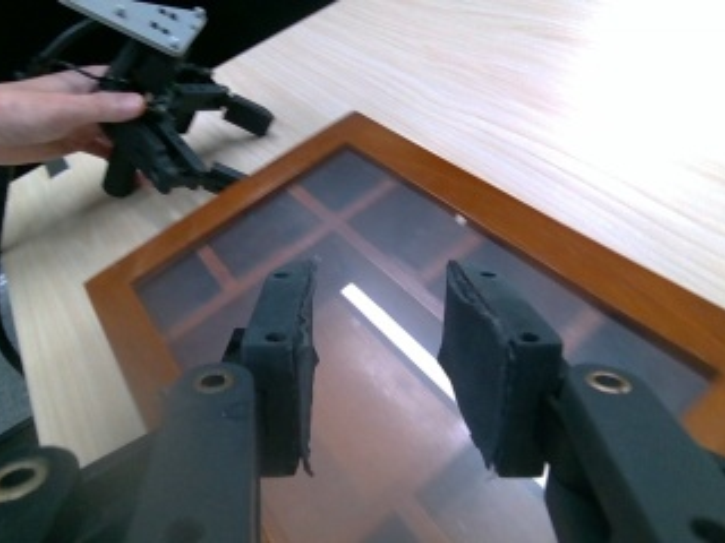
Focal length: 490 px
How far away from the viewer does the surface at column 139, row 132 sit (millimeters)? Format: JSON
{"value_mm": 325}

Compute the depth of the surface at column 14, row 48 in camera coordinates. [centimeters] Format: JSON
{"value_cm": 67.9}

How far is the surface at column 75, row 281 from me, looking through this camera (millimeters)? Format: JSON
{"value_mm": 363}

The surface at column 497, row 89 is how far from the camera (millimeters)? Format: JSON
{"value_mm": 405}

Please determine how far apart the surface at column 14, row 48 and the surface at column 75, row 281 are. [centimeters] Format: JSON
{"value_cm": 53.8}

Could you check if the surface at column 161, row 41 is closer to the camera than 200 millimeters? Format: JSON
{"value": false}

